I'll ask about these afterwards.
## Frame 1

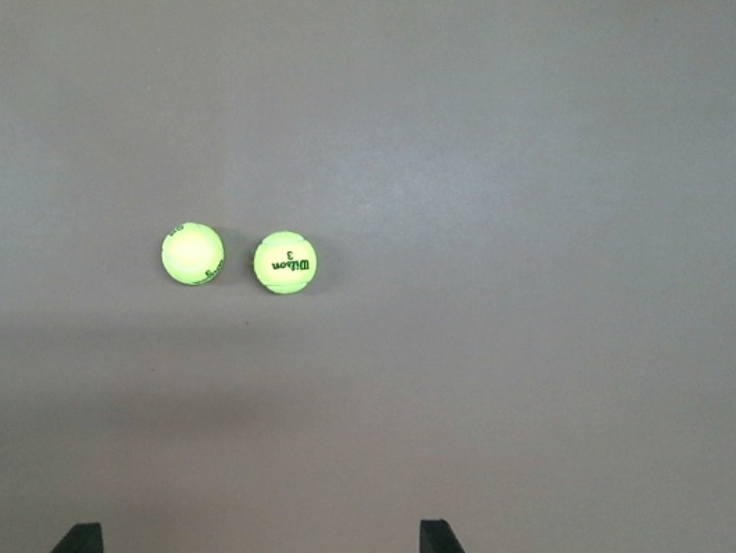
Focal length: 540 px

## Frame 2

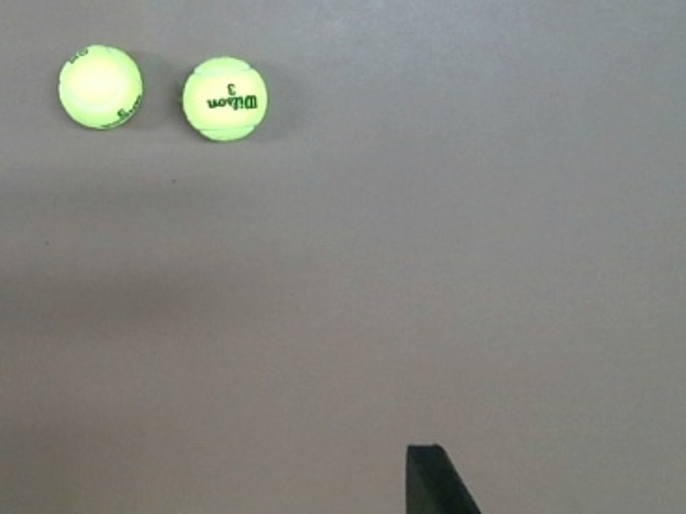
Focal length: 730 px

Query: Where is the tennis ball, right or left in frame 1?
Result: Left
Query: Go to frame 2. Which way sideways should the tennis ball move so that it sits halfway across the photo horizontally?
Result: Right
